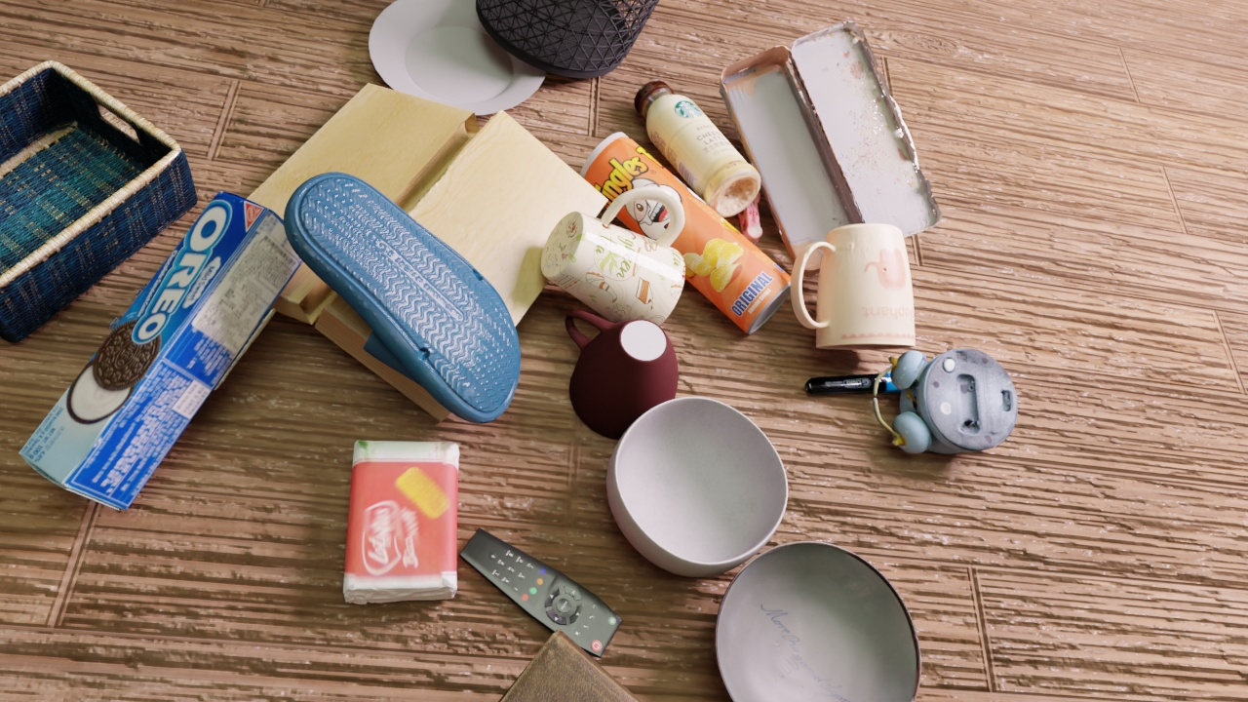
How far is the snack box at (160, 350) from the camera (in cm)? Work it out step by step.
Edges: (273, 211), (64, 489)
Real size ≈ 24.2 cm
Size in the image = √((273 - 64)² + (489 - 211)²) = 348 px
Focal length ≈ 890 px
Distance from the camera = focal length · real size / size in the image = 890 · 24.2 / 348 = 61.9 cm
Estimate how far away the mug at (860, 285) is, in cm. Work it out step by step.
Edges: (790, 285), (912, 286)
Real size ≈ 10.6 cm
Size in the image = √((912 - 790)² + (286 - 285)²) = 122 px
Distance from the camera = focal length · real size / size in the image = 890 · 10.6 / 122 = 77.3 cm
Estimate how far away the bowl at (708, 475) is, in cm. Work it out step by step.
Edges: (606, 487), (788, 487)
Real size ≈ 13.9 cm
Size in the image = 788 - 606 = 182 px
Distance from the camera = focal length · real size / size in the image = 890 · 13.9 / 182 = 68.0 cm
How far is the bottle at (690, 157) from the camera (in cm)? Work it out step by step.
Edges: (640, 88), (747, 207)
Real size ≈ 15.3 cm
Size in the image = √((747 - 640)² + (207 - 88)²) = 160 px
Distance from the camera = focal length · real size / size in the image = 890 · 15.3 / 160 = 85.1 cm
